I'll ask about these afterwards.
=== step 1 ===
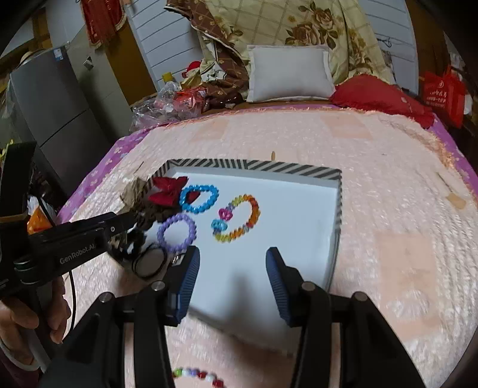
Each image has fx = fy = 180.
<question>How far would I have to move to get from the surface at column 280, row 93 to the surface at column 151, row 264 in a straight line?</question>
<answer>31.2 inches</answer>
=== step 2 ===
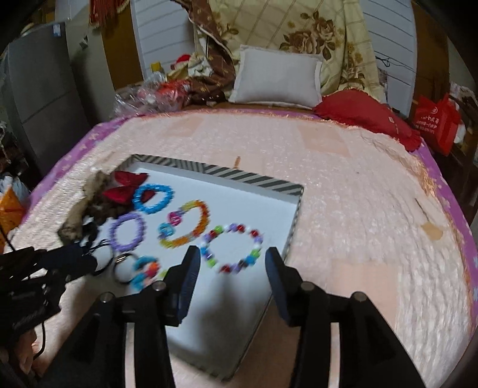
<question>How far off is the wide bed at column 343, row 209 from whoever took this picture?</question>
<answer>9.1 inches</answer>
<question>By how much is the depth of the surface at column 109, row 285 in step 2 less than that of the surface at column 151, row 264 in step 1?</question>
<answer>2.2 inches</answer>
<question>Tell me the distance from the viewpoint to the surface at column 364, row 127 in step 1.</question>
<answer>12.7 inches</answer>
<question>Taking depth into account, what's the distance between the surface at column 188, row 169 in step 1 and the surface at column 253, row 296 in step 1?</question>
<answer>10.8 inches</answer>
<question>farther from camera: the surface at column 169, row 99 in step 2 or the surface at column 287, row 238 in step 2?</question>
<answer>The surface at column 169, row 99 in step 2</answer>
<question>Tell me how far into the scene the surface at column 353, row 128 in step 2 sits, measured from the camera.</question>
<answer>15.2 inches</answer>
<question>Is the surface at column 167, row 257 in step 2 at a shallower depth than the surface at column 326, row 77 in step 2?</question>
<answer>Yep</answer>
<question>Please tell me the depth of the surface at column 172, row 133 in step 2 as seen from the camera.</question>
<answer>18.5 inches</answer>
